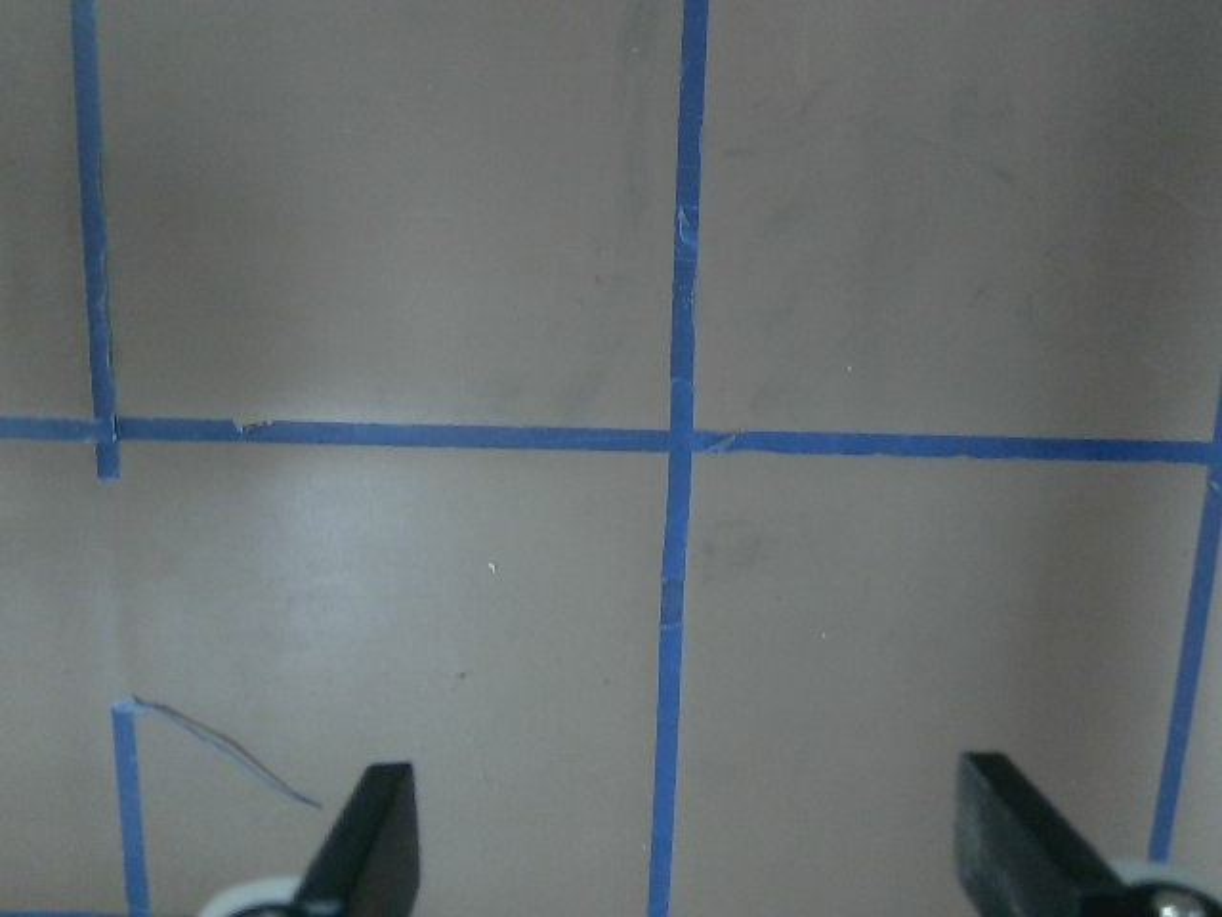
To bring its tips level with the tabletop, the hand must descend 23.2cm.
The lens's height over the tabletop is 37.9cm.
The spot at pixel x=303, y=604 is 0.0cm above the tabletop.
